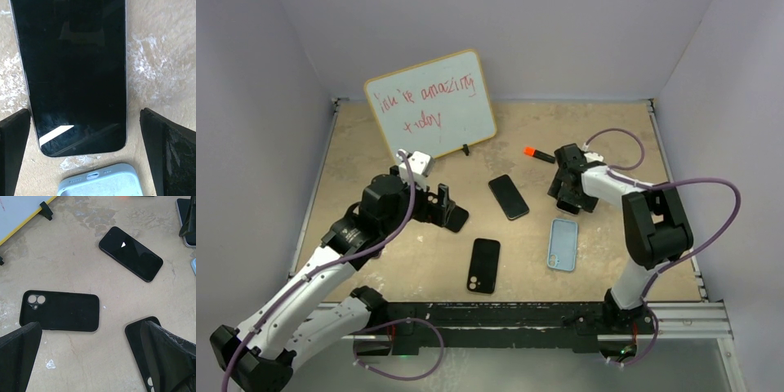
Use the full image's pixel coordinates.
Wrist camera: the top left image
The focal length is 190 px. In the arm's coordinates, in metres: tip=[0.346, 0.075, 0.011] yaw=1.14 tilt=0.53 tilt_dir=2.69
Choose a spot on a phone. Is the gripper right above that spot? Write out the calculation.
Phone: pixel (72, 62)
Going straight down, the gripper lands at: (84, 111)
Error right in the picture ≈ -0.008 m
Error up in the picture ≈ 0.039 m
Picture right, in the arm's axes = (cos(yaw), sin(yaw)) = (cos(1.14), sin(1.14)) = (0.418, 0.909)
Picture up, in the arm's axes = (-sin(yaw), cos(yaw)) = (-0.909, 0.418)
Move = error right · picture right + error up · picture up = -0.008 · (0.418, 0.909) + 0.039 · (-0.909, 0.418) = (-0.039, 0.009) m
Target = tip + move = (0.346, 0.075) + (-0.039, 0.009) = (0.307, 0.084) m
Distance to move = √((-0.039)² + 0.009²) = 0.040 m
Lined up (within 0.02 m)? 0.040 ≥ 0.02, so no
